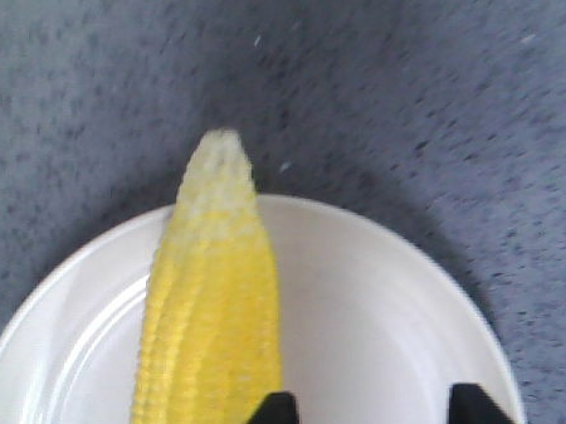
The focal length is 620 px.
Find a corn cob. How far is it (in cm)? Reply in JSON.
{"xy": [210, 362], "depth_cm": 19.4}
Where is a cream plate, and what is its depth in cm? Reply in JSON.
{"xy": [380, 330], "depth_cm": 22.5}
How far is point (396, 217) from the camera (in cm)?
23.4
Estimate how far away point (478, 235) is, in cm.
23.4
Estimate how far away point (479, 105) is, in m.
0.23
